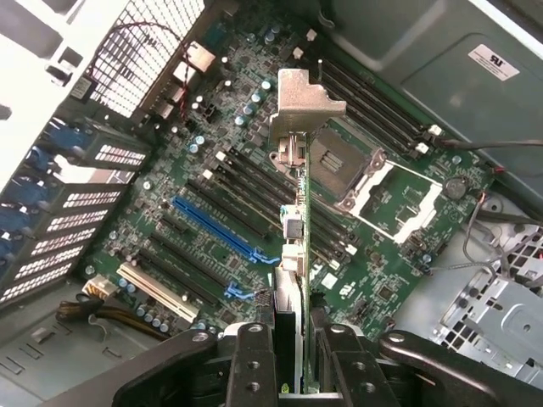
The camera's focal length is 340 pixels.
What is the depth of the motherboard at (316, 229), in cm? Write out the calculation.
Real size ≈ 29.4 cm
Endpoints: (156, 129), (412, 289)
Apparent size = √((412 − 156)² + (289 − 129)²) = 302 px
Distance = focal length × real size ÷ apparent size = 340 × 29.4 ÷ 302 = 33.1 cm
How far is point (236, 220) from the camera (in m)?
0.32
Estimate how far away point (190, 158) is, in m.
0.32
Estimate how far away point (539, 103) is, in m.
0.22
